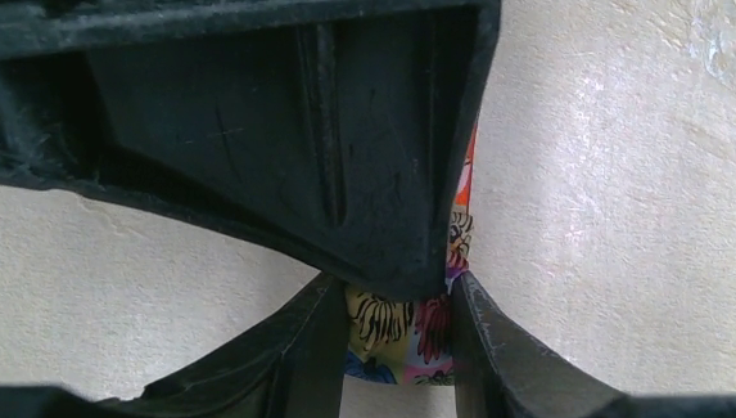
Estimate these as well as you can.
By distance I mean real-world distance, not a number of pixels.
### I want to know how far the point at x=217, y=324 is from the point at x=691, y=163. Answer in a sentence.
It comes to 15.1 centimetres.

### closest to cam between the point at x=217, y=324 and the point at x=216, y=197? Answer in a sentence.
The point at x=216, y=197 is nearer the lens.

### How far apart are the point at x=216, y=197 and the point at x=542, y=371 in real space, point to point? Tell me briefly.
~6.1 centimetres

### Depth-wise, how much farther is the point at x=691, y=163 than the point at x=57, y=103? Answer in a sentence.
I'd say 8.3 centimetres.

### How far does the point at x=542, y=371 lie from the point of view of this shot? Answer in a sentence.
The point at x=542, y=371 sits about 7.9 centimetres away.

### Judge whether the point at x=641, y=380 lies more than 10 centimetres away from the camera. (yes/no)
Yes

